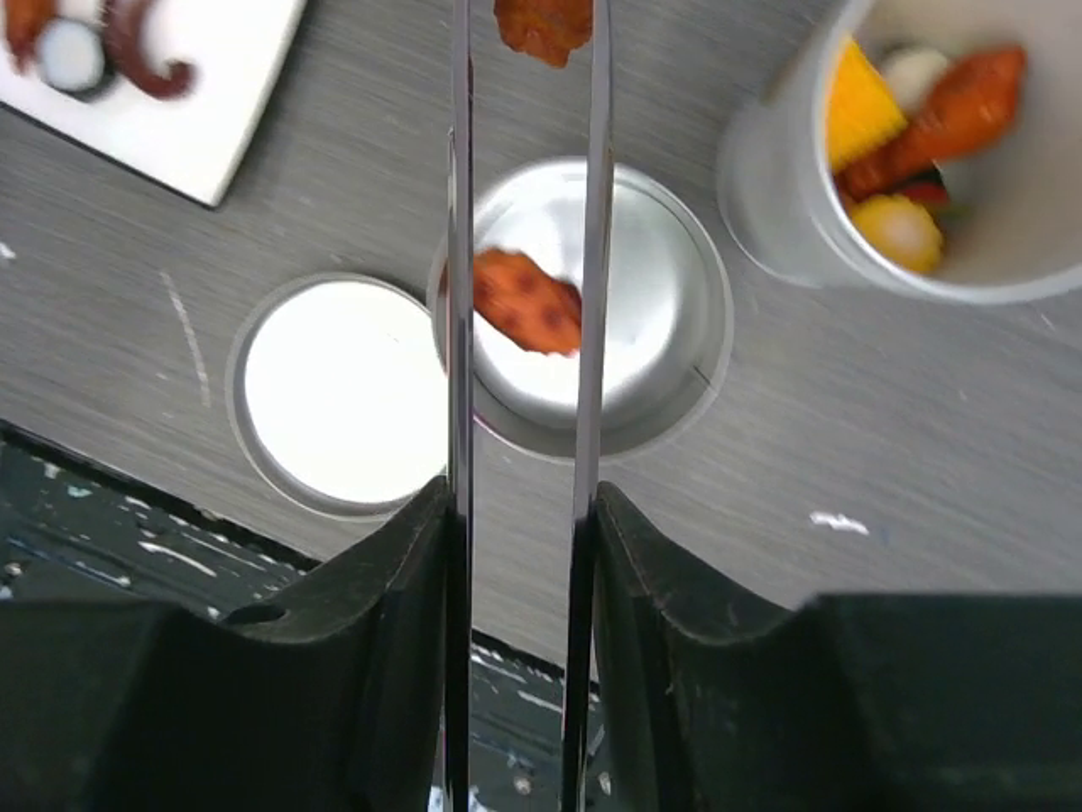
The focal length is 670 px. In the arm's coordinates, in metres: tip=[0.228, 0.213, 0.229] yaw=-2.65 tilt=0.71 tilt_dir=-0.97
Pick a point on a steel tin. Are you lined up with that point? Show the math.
Steel tin: pixel (677, 322)
Spot straight below the gripper: (564, 378)
Offset right in the picture: about 0.059 m
Offset up in the picture: about 0.031 m
Picture right, in the arm's axes = (cos(yaw), sin(yaw)) = (cos(-2.65), sin(-2.65)) = (-0.882, -0.472)
Picture up, in the arm's axes = (-sin(yaw), cos(yaw)) = (0.472, -0.882)
Move = offset right * picture right + offset up * picture up = 0.059 * (-0.882, -0.472) + 0.031 * (0.472, -0.882) = (-0.037, -0.055) m
New position = tip + move = (0.228, 0.213) + (-0.037, -0.055) = (0.191, 0.158) m
Distance to move = sqrt((-0.037)^2 + (-0.055)^2) = 0.066 m
Lined up (within 0.02 m)? 0.066 >= 0.02, so no
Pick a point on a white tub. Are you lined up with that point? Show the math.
White tub: pixel (793, 185)
Spot straight below the gripper: (564, 378)
Offset right in the picture: about 0.079 m
Offset up in the picture: about 0.079 m
Picture right, in the arm's axes = (cos(yaw), sin(yaw)) = (cos(-2.65), sin(-2.65)) = (-0.882, -0.472)
Picture up, in the arm's axes = (-sin(yaw), cos(yaw)) = (0.472, -0.882)
Move = offset right * picture right + offset up * picture up = 0.079 * (-0.882, -0.472) + 0.079 * (0.472, -0.882) = (-0.032, -0.107) m
New position = tip + move = (0.228, 0.213) + (-0.032, -0.107) = (0.196, 0.106) m
Distance to move = sqrt((-0.032)^2 + (-0.107)^2) = 0.112 m
Lined up (within 0.02 m)? 0.112 >= 0.02, so no
